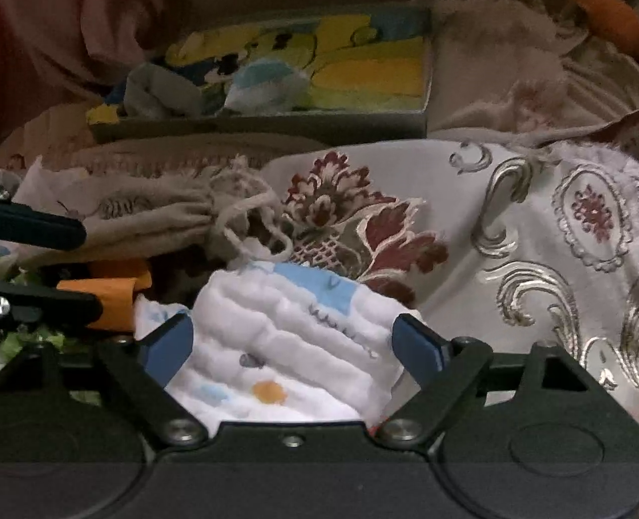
Q: Which is closer: pixel (498, 376), pixel (597, 433)? Use a full sentence.
A: Between pixel (498, 376) and pixel (597, 433), the one closer to the camera is pixel (597, 433).
Q: Which is closer: pixel (492, 372), pixel (226, 435)? Use a full sentence.
A: Between pixel (492, 372) and pixel (226, 435), the one closer to the camera is pixel (226, 435).
Q: Which is closer: pixel (232, 338), pixel (392, 502)? Use a full sentence.
A: Between pixel (232, 338) and pixel (392, 502), the one closer to the camera is pixel (392, 502).
Q: What's the length of the vector from pixel (498, 376) to pixel (492, 372) (centimetres)? Use a full sentence.
A: Taking depth into account, pixel (498, 376) and pixel (492, 372) are 0.2 centimetres apart.
Q: what is distance of pixel (495, 448) to the camera
Use centimetres. Use a full sentence.
A: The camera is separated from pixel (495, 448) by 5.1 centimetres.
Q: How far off is pixel (226, 435) from pixel (392, 502) (centimetres)? Use a full sentence.
A: Measured point to point, pixel (392, 502) and pixel (226, 435) are 3.0 centimetres apart.
